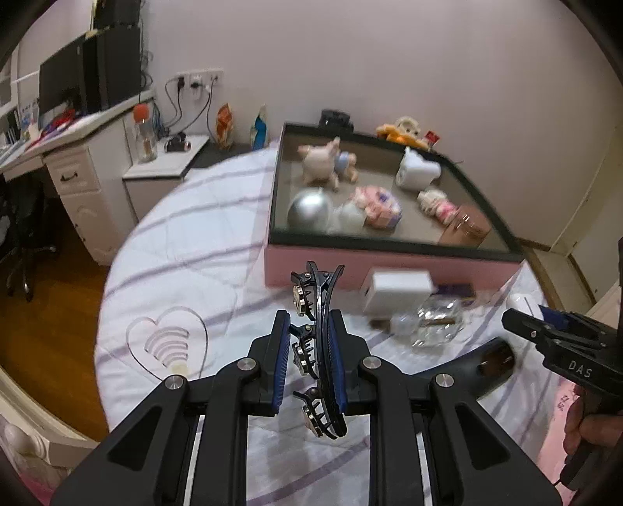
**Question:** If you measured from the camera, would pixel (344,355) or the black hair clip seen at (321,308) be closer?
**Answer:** Pixel (344,355)

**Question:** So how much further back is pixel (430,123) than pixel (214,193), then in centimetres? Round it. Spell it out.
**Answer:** Seventy-three centimetres

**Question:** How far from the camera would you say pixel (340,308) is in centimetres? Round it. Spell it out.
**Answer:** Eighteen centimetres

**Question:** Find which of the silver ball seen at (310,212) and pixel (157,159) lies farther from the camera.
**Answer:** Pixel (157,159)

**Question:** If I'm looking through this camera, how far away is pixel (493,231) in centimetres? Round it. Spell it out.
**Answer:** Twenty-four centimetres

